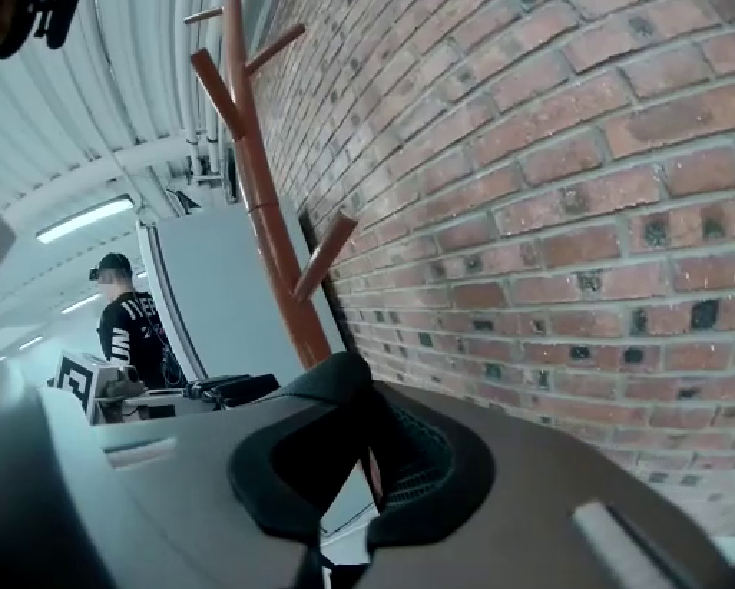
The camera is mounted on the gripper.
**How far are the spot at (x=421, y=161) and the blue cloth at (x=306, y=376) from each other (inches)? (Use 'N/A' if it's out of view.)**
N/A

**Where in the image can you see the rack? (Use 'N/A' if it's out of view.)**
(x=260, y=164)

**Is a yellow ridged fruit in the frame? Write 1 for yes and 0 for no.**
0

